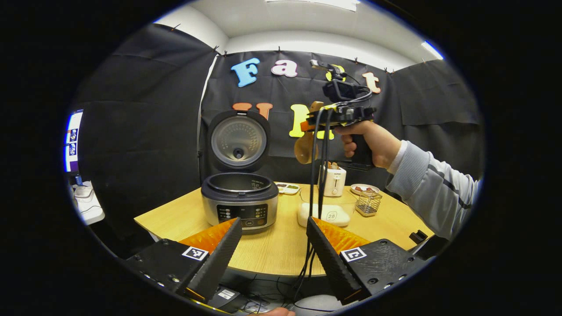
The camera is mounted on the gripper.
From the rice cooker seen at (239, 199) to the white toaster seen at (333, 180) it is 20.1 inches.
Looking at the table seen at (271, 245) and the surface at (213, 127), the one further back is the surface at (213, 127).
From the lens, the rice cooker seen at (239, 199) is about 11.8 inches away.
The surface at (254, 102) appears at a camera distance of 39.4 inches.
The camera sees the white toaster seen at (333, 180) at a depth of 26.0 inches.
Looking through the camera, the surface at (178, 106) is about 29.3 inches away.
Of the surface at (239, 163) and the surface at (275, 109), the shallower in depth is the surface at (239, 163).
